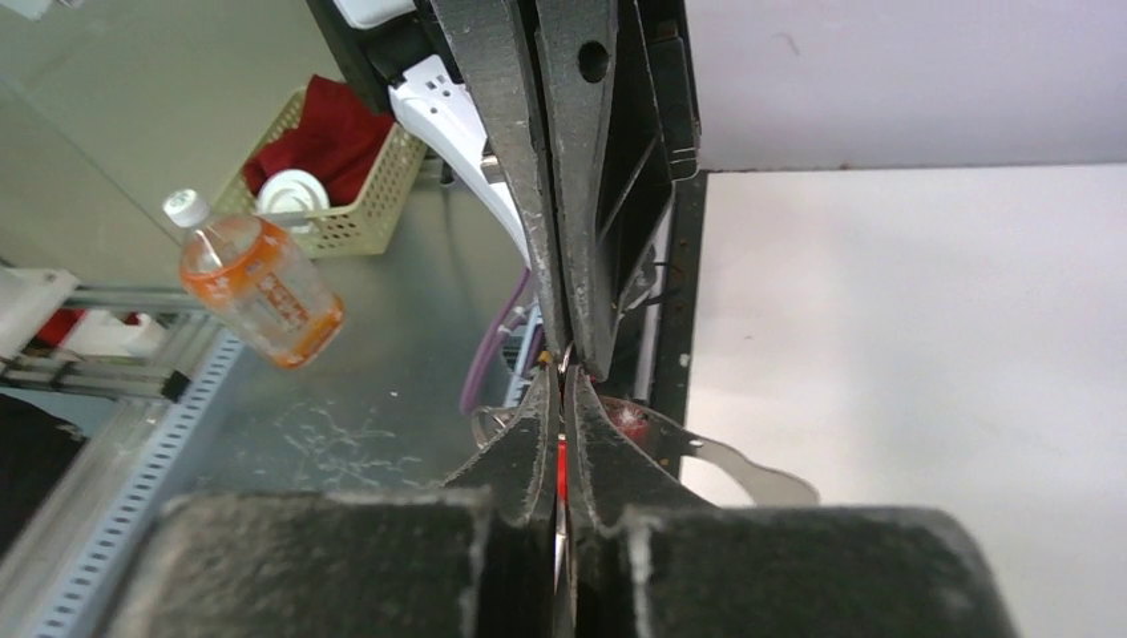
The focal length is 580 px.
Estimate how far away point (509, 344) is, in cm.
57.7
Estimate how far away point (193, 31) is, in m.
1.18
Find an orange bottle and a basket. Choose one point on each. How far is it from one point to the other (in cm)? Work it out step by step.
Orange bottle: pixel (247, 273), depth ≈ 51.2 cm
Basket: pixel (354, 231), depth ≈ 66.8 cm
Difference in the image plane ≈ 7.2 cm
Depth difference = 66.8 − 51.2 = 15.6 cm
Total distance = √(difference in the image plane² + depth difference²) = √(7.2² + 15.6²) = 17.2 cm
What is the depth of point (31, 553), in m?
0.54
